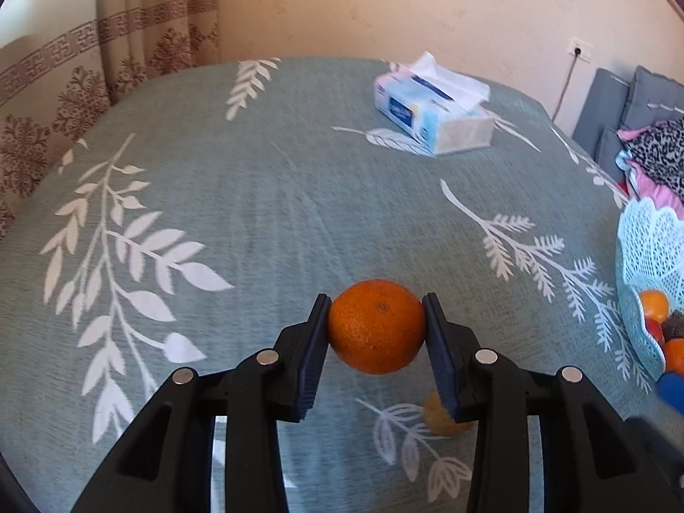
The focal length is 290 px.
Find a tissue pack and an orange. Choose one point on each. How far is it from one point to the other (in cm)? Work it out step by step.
Tissue pack: pixel (433, 103), depth ~ 27.6 cm
Orange: pixel (375, 321), depth ~ 9.8 cm
Offset across the image ~ 17.0 cm
Depth offset = 27.6 - 9.8 = 17.8 cm
Distance = sqrt(offset across the image**2 + depth offset**2) = sqrt(17.0**2 + 17.8**2) = 24.6 cm
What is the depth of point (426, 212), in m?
0.23
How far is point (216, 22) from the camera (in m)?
0.68
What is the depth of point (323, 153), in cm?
26.4
